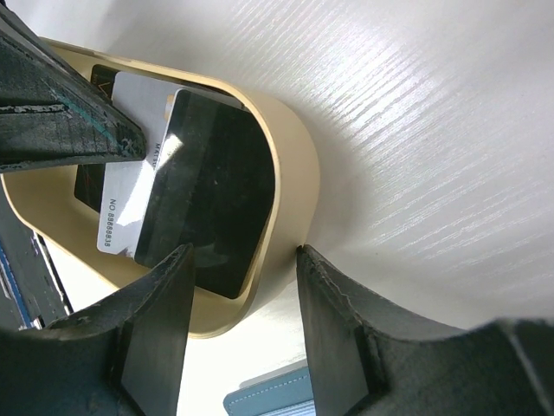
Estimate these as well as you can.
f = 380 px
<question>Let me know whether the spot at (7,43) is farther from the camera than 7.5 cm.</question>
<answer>Yes</answer>
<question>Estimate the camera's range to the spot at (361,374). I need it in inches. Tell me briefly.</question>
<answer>Looking through the camera, the spot at (361,374) is about 2.6 in away.</answer>
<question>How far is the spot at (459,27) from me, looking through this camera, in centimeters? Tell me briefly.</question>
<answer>The spot at (459,27) appears at a camera distance of 13.0 cm.</answer>
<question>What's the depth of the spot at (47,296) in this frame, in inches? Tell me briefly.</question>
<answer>From the viewpoint of this photo, the spot at (47,296) is 10.9 in away.</answer>
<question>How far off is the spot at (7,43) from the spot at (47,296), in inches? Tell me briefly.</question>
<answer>The estimated distance from the spot at (7,43) to the spot at (47,296) is 8.5 in.</answer>
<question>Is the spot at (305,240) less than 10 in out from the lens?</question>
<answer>Yes</answer>
